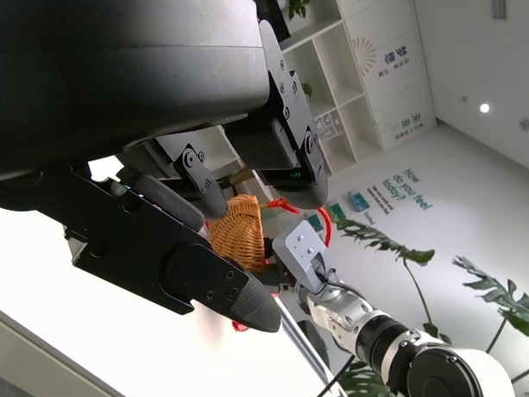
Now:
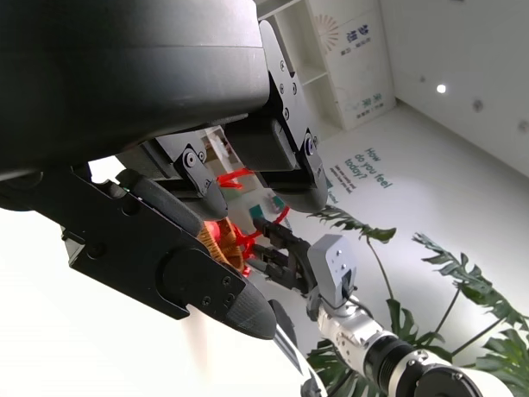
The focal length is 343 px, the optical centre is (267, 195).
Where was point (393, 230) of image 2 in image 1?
[432, 251]
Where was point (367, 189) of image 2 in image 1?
[405, 210]
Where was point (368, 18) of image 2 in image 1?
[406, 40]
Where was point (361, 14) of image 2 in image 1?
[399, 36]
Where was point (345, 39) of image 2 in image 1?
[383, 60]
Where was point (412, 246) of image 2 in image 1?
[452, 269]
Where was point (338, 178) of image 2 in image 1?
[375, 199]
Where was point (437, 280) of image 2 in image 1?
[479, 307]
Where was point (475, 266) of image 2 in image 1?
[524, 294]
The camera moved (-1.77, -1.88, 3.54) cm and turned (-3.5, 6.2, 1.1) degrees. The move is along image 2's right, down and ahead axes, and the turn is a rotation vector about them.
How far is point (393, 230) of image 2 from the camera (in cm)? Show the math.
In image 1: (432, 251)
Lens distortion: small
With the camera's turn undone = (432, 251) rotated by (3.5, -6.2, -1.1) degrees = (388, 225)
Shift in x = 388 - 393 = -5 px, too small to triangulate
Depth ~ 216.7 cm
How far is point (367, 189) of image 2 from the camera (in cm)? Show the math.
In image 1: (405, 210)
Lens distortion: small
With the camera's turn undone = (405, 210) rotated by (3.5, -6.2, -1.1) degrees = (364, 187)
Shift in x = 364 - 367 = -3 px, too small to triangulate
Depth ~ 357.4 cm
